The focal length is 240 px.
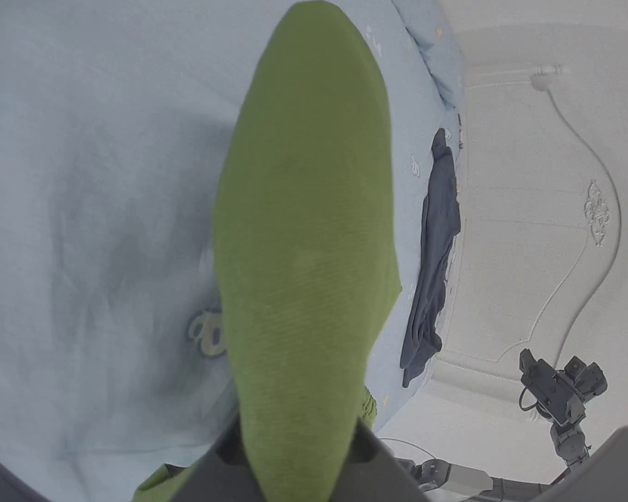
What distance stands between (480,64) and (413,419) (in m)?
1.643

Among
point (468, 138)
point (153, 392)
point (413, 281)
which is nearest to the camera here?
point (153, 392)

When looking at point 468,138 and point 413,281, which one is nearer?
point 413,281

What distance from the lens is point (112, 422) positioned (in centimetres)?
8.9

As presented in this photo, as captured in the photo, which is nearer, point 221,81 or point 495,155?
point 221,81

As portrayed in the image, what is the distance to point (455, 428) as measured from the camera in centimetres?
65.6

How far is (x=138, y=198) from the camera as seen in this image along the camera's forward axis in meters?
0.099

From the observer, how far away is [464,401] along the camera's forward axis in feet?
2.252

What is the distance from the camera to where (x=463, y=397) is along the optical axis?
69.5 centimetres

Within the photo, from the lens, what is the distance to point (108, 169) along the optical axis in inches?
3.36

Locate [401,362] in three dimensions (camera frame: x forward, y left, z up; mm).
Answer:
(490, -197, -248)

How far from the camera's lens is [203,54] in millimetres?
110

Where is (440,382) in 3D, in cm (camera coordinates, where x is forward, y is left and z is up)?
(76.2, -47.5, -48.3)

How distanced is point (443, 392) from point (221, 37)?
3.462 ft

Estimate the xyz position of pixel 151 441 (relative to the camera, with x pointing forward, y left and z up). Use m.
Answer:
(0.107, 0.102, -0.125)

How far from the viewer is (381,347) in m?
0.383

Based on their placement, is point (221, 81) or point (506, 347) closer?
point (221, 81)

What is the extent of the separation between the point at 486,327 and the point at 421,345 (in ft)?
1.212

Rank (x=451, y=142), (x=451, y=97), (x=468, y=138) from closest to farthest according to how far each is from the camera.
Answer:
(x=451, y=97) → (x=451, y=142) → (x=468, y=138)

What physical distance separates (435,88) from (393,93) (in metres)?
0.373

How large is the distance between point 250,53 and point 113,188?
0.131m

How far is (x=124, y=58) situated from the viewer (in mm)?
77

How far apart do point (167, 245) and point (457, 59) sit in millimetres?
905
